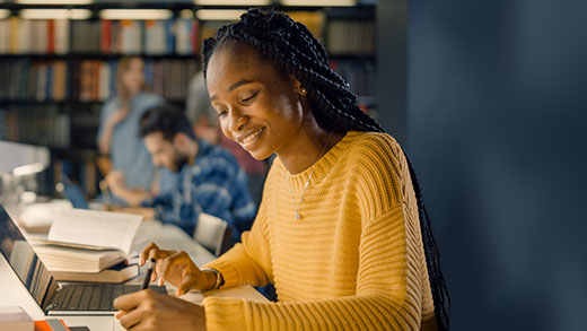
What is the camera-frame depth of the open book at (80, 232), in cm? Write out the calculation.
Opposite edges: (30, 238), (132, 244)
Actual span parallel to the image plane ≈ 29.4 cm
Span in pixels = √((132 − 30)² + (244 − 238)²) = 102 px
Focal length ≈ 570 px
Depth = focal length × actual span ÷ span in pixels = 570 × 29.4 ÷ 102 = 164.3 cm
